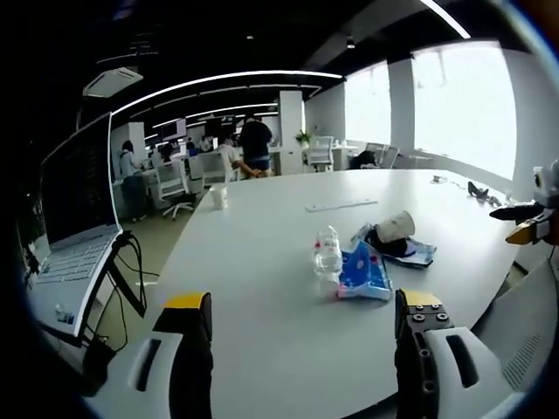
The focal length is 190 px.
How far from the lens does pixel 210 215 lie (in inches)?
25.68

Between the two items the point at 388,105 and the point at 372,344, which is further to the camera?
the point at 388,105

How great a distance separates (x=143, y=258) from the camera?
61.58 inches

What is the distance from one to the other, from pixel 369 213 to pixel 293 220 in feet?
0.872

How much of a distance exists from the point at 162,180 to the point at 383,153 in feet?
10.720

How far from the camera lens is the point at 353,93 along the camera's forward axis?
143.19 inches

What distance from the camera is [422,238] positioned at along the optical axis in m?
0.440

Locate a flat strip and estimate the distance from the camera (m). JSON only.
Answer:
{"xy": [341, 205], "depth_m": 0.677}

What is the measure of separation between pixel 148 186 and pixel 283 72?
11.939 feet

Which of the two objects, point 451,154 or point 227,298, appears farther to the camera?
point 451,154

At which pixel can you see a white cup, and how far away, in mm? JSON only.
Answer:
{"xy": [219, 196], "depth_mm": 679}

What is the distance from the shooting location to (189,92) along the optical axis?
3660 millimetres

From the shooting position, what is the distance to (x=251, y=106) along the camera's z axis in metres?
5.143

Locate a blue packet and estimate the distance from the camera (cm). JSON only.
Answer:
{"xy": [363, 271], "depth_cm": 31.9}

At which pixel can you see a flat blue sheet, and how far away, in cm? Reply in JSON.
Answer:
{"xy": [421, 254], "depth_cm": 36.9}

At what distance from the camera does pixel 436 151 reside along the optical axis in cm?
203.7

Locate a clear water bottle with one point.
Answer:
(327, 254)

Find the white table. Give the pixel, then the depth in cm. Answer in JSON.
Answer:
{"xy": [262, 288], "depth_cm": 32.6}

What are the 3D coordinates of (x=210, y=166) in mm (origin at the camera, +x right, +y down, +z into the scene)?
(-1179, -669, 2267)

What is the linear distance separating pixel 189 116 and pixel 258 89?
2289 millimetres

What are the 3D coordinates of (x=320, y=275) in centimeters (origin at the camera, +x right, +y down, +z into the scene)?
(4.4, 11.6, 34.4)

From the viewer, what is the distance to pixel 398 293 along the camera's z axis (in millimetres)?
96

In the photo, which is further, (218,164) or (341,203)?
(218,164)
